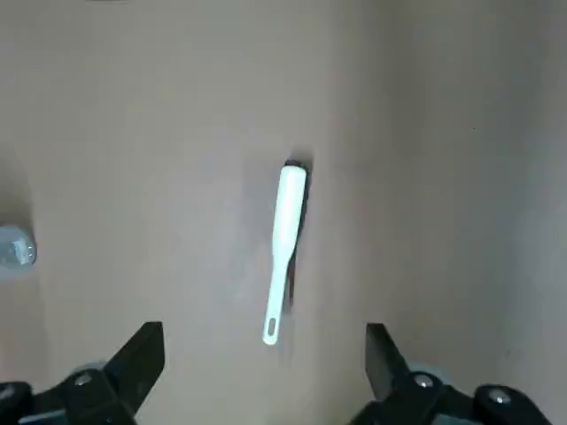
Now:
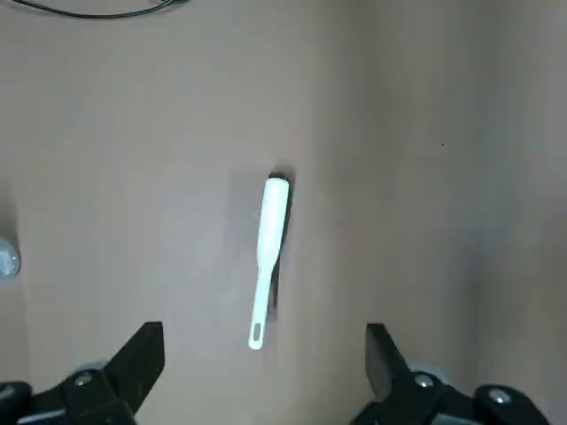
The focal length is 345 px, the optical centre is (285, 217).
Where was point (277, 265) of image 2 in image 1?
[293, 257]
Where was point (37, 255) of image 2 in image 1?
[51, 245]
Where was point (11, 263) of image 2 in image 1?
[27, 252]
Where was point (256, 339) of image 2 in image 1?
[271, 334]
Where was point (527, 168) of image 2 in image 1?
out of view
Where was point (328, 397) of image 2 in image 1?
[345, 395]
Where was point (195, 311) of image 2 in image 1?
[208, 303]
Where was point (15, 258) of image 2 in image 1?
[31, 247]
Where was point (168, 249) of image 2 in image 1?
[181, 240]
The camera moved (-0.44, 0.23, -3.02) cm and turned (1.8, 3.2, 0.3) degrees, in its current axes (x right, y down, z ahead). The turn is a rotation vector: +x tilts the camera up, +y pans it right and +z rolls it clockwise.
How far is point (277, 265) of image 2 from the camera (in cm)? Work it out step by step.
Same point in image 1: (293, 257)
Lens distortion: small
Without the rotation = (293, 257) rotated by (-1.8, -3.2, -0.3) degrees = (274, 268)
Shift in x = 274 - 277 = -3 px, too small to triangulate
Depth: about 61.8 cm
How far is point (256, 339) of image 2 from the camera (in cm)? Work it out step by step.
Same point in image 1: (271, 334)
Lens distortion: small
Without the rotation = (271, 334) rotated by (-1.8, -3.2, -0.3) degrees = (252, 347)
Shift in y = 347 - 339 = 8 px, too small to triangulate
Depth: about 54.7 cm
